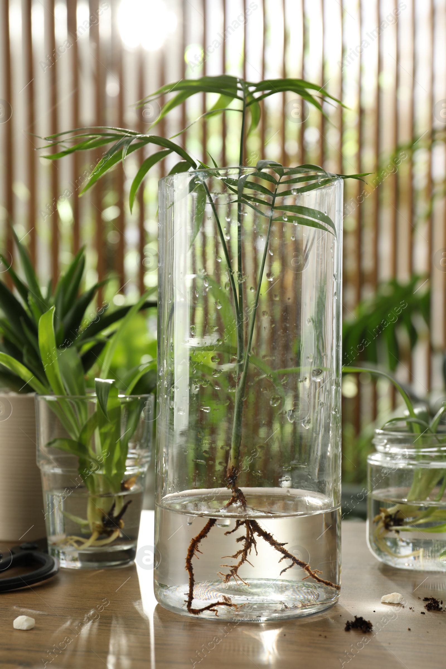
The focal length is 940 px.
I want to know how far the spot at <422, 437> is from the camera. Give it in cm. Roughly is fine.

73 cm from the camera.

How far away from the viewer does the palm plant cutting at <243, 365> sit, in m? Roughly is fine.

Depth: 0.61 m.

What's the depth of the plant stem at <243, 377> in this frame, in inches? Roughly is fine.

The camera is 24 in from the plant stem at <243, 377>.

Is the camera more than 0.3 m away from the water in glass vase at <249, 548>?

Yes

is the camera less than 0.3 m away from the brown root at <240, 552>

No

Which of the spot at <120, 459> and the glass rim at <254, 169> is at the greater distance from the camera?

The spot at <120, 459>, by depth.

